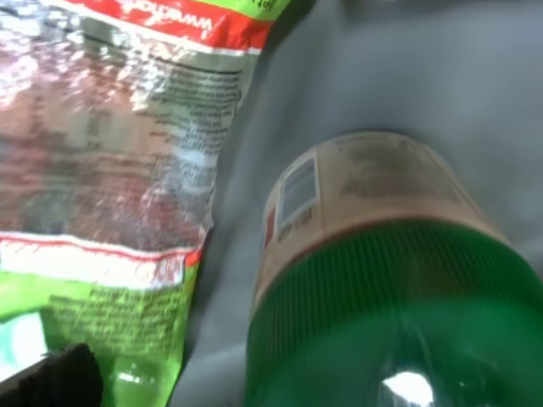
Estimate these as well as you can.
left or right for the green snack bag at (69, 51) Left, judging by the image.
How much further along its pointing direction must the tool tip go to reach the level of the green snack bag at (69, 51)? Something like 1.1 in.
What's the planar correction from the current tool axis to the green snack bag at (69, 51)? It's 2.1 in to the left and 2.3 in up.
